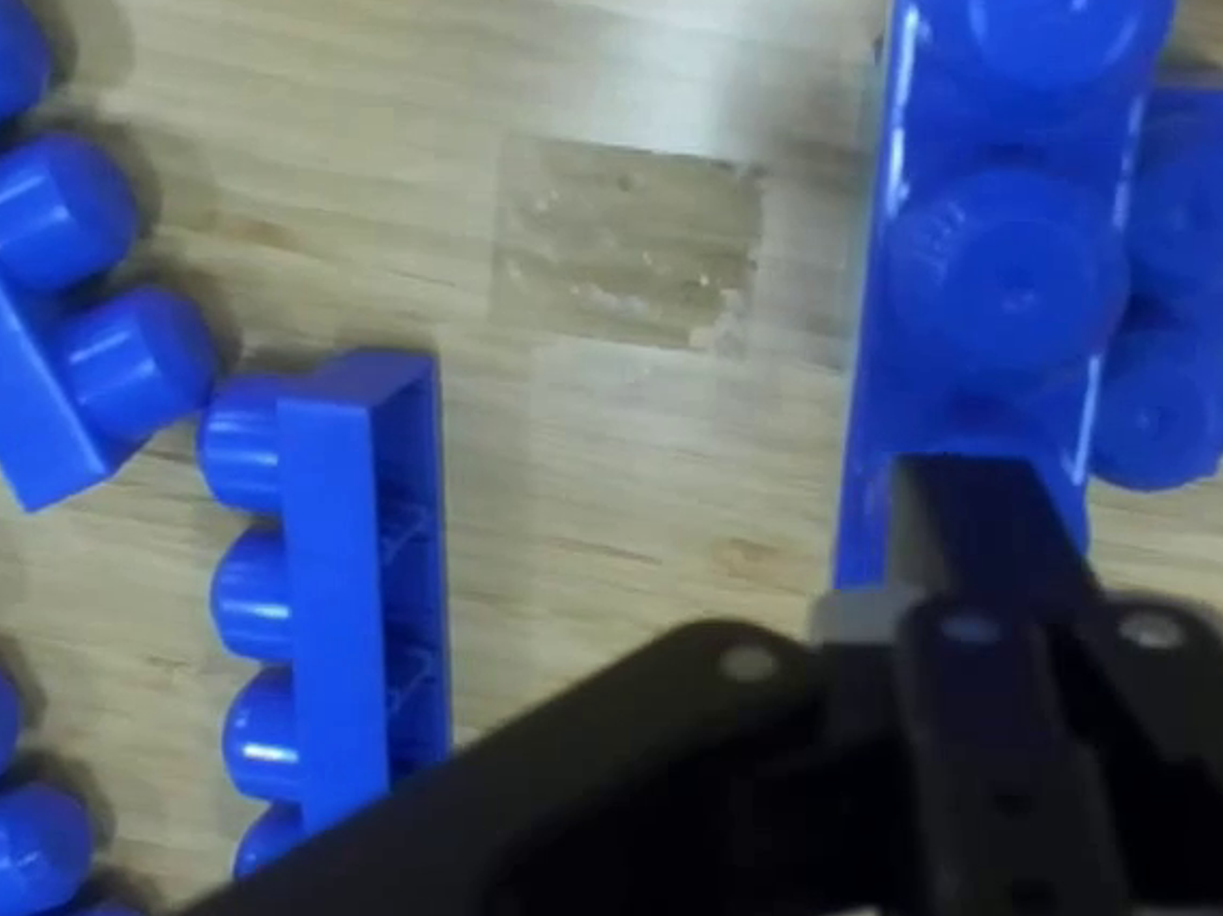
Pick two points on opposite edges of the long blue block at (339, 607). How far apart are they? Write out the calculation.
Real span ≈ 4.5 cm
Opposite edges: (214, 618), (443, 599)
Apparent span = sqrt((443 - 214)^2 + (618 - 599)^2) = 230 px
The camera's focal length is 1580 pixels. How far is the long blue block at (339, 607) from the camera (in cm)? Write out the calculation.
Distance = focal length * real span / apparent span = 1580 * 4.5 / 230 = 30.9 cm
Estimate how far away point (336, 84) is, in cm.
29.8
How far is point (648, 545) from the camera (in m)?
0.320
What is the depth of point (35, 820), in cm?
32.9
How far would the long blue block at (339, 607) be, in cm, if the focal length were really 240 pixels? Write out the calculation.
Distance = focal length * real span / apparent span = 240 * 4.5 / 230 = 4.7 cm
